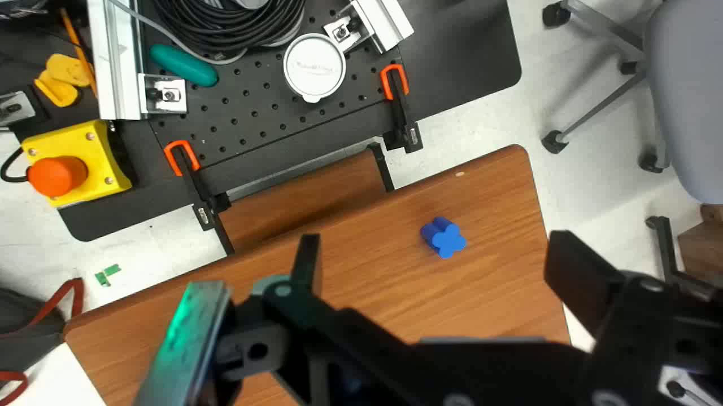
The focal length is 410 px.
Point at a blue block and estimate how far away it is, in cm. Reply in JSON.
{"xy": [445, 238], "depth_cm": 50.5}
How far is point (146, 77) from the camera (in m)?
0.434
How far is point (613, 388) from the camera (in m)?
0.071
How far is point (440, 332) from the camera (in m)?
0.584
